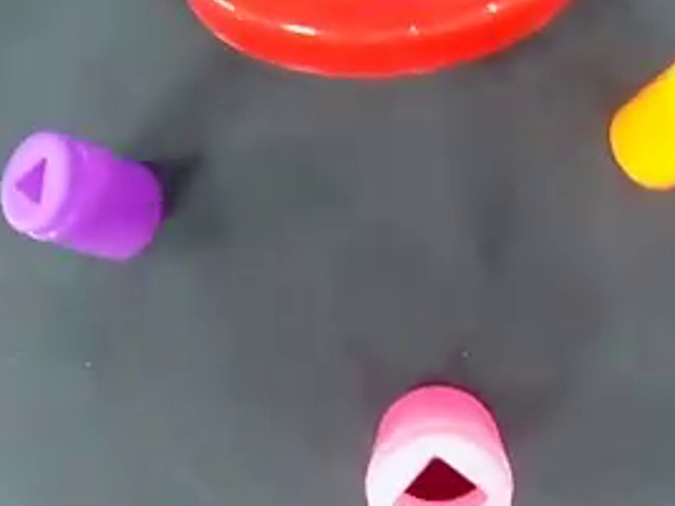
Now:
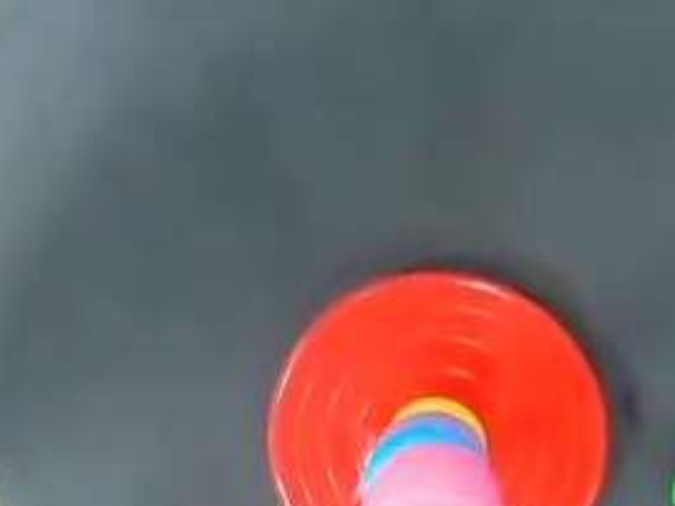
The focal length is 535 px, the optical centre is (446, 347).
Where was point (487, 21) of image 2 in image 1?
out of view
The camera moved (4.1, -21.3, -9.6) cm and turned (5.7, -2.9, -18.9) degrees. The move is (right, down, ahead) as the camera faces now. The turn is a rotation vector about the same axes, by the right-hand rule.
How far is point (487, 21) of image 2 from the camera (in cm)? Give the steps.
In image 1: out of view, so can't triangulate
Depth by eye: about 27.8 cm
